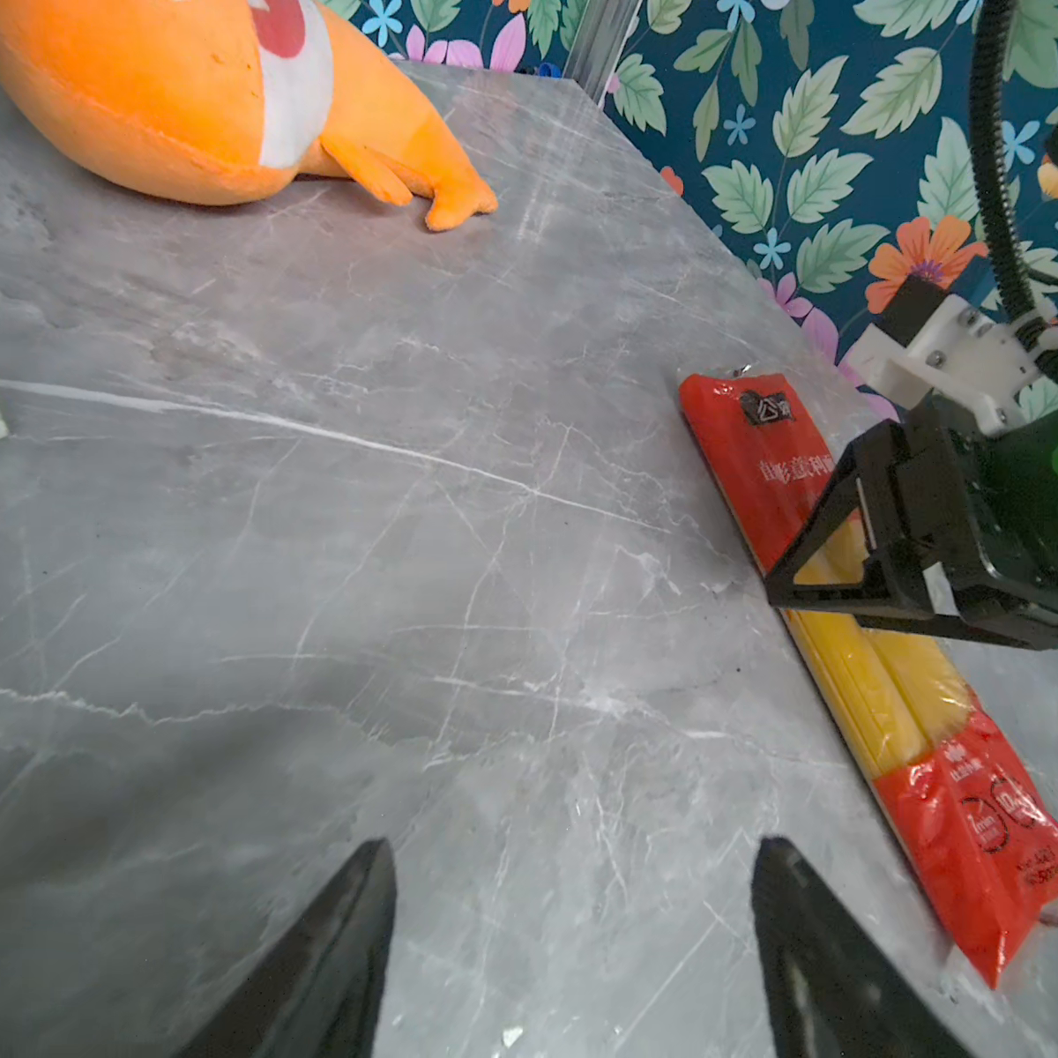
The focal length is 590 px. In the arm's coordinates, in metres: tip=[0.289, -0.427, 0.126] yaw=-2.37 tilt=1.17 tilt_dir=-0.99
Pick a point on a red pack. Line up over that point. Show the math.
Red pack: at (999, 861)
Going straight down, the gripper lands at: (422, 950)
Error right in the image ~ 0.232 m
Error up in the image ~ 0.031 m
Image right, in the arm's axes = (cos(yaw), sin(yaw)) = (cos(-2.37), sin(-2.37)) = (-0.717, -0.697)
Image up, in the arm's axes = (-sin(yaw), cos(yaw)) = (0.697, -0.717)
Move = error right * image right + error up * image up = 0.232 * (-0.717, -0.697) + 0.031 * (0.697, -0.717) = (-0.145, -0.184) m
New position = tip + move = (0.289, -0.427) + (-0.145, -0.184) = (0.144, -0.611) m
Length of the move = sqrt((-0.145)**2 + (-0.184)**2) = 0.234 m
Lined up before the move (within 0.02 m)? 0.234 >= 0.02, so no
